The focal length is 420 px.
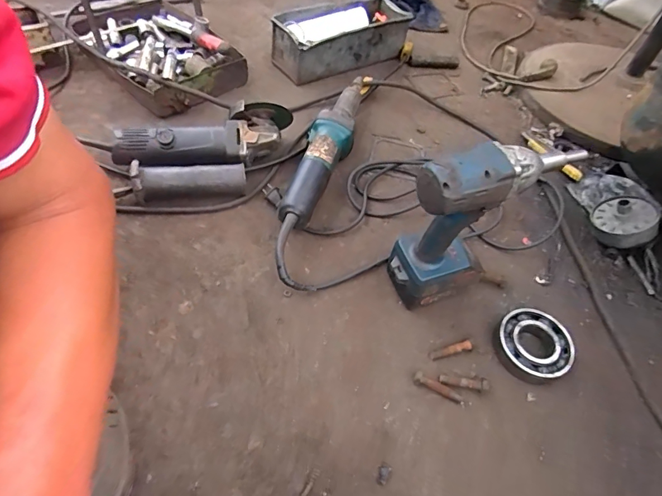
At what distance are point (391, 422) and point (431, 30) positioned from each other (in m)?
1.035

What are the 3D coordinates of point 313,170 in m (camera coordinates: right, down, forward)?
(-0.027, -0.118, 0.649)

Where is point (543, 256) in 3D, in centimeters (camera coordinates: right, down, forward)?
(33.1, 1.3, 66.3)

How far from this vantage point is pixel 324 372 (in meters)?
0.528

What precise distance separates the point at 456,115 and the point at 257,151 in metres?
0.437

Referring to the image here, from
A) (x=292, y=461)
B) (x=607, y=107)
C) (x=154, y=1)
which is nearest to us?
(x=292, y=461)

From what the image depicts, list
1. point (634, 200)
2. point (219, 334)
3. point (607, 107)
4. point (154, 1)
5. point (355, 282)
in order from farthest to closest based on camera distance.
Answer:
point (154, 1) > point (607, 107) > point (634, 200) > point (355, 282) > point (219, 334)

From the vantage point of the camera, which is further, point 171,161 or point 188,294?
point 171,161

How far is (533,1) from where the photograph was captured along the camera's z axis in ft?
4.171

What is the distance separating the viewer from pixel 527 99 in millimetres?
919

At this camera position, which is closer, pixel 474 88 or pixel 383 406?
pixel 383 406

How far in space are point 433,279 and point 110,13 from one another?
0.900 meters

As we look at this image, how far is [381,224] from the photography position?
683 mm

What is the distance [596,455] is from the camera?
19.44 inches

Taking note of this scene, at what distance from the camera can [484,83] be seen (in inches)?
38.12

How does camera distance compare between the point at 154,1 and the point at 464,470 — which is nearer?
the point at 464,470

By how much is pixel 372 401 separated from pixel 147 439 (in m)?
0.257

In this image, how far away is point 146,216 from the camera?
25.37 inches

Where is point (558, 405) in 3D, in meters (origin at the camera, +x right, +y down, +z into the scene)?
(0.282, 0.196, 0.528)

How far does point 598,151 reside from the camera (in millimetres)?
824

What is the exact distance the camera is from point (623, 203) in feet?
2.210

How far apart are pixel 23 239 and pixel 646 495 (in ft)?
2.101

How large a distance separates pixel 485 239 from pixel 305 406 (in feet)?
1.251
